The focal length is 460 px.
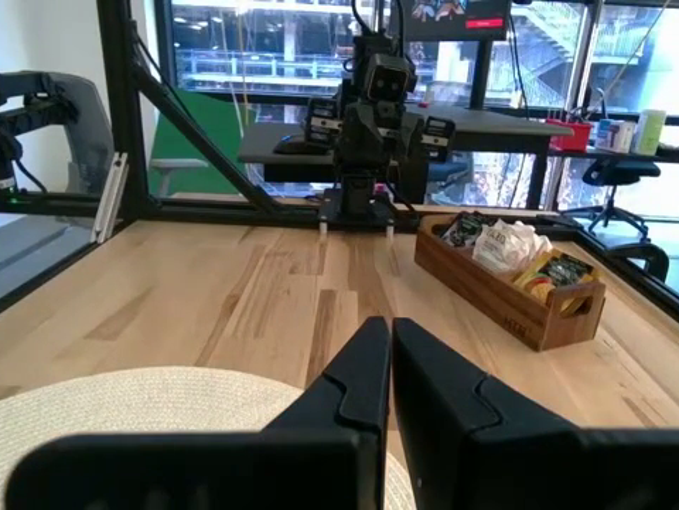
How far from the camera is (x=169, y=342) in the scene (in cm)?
43.0

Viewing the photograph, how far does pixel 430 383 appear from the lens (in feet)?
0.24

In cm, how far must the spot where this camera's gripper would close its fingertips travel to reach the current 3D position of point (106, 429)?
29.4

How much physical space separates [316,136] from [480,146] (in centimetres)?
60.0

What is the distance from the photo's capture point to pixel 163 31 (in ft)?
10.71

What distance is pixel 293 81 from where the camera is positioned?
3365mm

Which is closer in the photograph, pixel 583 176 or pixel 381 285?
pixel 381 285

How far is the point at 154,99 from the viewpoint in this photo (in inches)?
27.65

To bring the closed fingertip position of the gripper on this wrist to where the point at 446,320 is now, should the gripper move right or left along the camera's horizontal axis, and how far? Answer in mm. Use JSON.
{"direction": "right", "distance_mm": 101}

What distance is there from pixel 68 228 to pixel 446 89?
276.8 centimetres

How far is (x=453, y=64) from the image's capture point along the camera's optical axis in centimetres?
294.3

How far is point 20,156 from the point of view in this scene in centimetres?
78.7

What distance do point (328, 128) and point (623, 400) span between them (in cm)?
42.6

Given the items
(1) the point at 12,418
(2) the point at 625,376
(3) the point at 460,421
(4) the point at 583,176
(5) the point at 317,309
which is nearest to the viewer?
(3) the point at 460,421

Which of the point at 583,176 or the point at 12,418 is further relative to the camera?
the point at 583,176

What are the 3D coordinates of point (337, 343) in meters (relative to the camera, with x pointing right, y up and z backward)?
(-0.002, -0.084, -0.439)

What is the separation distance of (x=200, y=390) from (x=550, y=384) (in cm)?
29.4

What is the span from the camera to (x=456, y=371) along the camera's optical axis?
0.247 ft

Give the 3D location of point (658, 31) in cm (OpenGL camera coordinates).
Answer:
(230.4, 161.1, -322.5)

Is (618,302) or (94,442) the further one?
(618,302)

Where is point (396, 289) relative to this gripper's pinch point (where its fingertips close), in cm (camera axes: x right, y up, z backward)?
(5.6, -2.3, -44.5)

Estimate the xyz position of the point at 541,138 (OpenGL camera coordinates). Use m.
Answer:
(0.475, 0.275, -1.066)

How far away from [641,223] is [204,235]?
3.74 m

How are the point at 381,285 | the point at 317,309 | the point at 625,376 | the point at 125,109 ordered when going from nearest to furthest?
the point at 625,376 → the point at 317,309 → the point at 381,285 → the point at 125,109

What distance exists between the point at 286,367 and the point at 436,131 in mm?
352

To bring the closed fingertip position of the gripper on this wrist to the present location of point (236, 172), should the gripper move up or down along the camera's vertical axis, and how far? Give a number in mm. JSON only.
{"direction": "up", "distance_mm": 152}

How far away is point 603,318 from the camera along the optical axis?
1.660 ft
